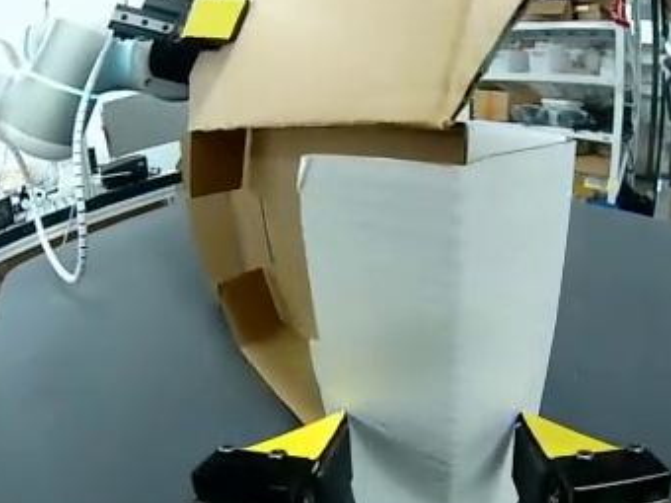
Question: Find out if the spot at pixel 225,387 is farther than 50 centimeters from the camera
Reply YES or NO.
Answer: NO

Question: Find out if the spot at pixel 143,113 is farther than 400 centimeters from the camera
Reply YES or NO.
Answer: NO

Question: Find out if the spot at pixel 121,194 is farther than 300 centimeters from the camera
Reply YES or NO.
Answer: NO

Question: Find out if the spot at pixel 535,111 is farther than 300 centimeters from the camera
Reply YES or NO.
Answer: NO

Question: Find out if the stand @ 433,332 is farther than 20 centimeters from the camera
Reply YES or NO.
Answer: NO

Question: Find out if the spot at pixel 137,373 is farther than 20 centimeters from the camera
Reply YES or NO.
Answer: YES

